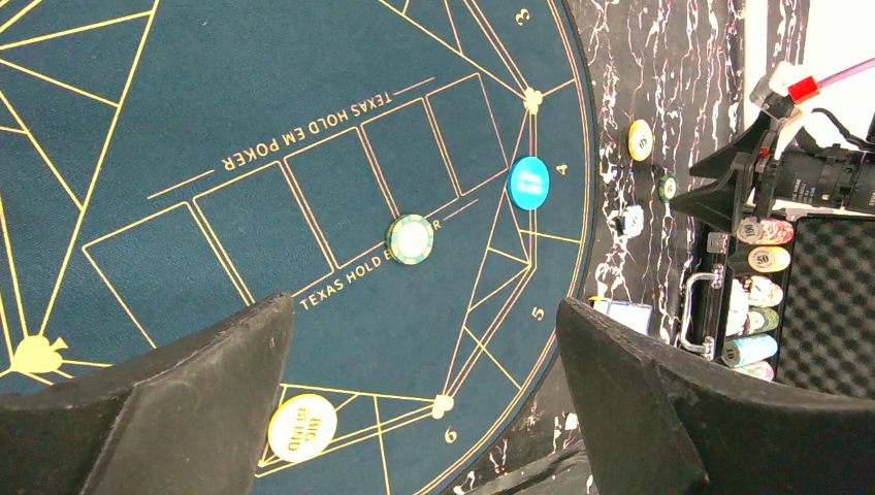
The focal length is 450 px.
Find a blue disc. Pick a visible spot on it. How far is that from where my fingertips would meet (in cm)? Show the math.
Where the fingertips would meet: at (422, 304), depth ~ 14.9 cm
Blue disc: at (529, 183), depth ~ 42.2 cm
Ahead = object depth - fingertip depth = 42.2 - 14.9 = 27.3 cm
Right of the fingertips ~ 9.7 cm
Down from the fingertips ~ -8.3 cm
Straight-line distance = sqrt(ahead**2 + right**2 + down**2) = sqrt(27.3**2 + 9.7**2 + (-8.3)**2) = 30.1 cm
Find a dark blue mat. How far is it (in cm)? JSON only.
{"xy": [206, 103], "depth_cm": 27.1}
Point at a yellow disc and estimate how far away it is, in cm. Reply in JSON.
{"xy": [302, 427], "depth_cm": 32.7}
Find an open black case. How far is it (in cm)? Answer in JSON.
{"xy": [825, 299], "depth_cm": 69.8}
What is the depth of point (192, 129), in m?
0.27
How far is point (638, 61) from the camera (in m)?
0.51
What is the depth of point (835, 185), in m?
0.42
